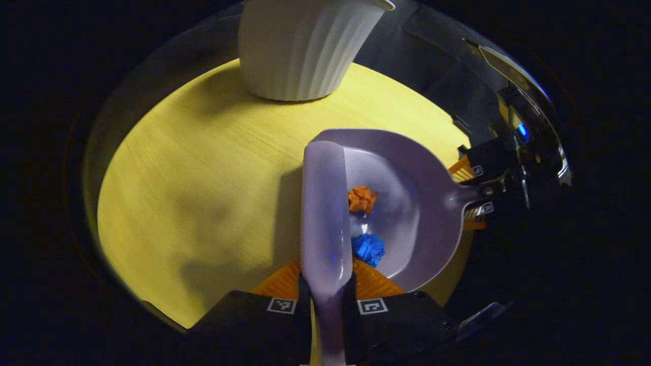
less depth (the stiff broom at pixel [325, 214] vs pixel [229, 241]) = stiff broom at pixel [325, 214]
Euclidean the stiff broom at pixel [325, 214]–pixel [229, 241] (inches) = 4.9
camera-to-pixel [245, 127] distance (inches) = 7.8
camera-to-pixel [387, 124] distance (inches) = 9.6
